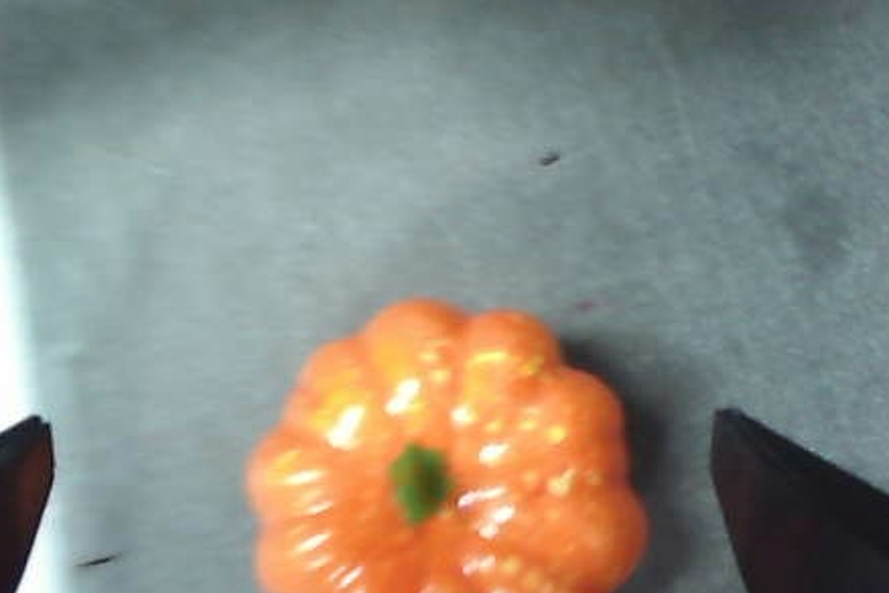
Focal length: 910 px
Query: how much do we shift the wrist sideways to center the fingers on the pumpkin
Result: 11 millimeters to the right
Query: With 90 millimeters more along my pointing direction, would I still be short of the pumpkin?
Result: No
Query: Self-check: in my camera frame, up or down to aim at the pumpkin?
Result: Down
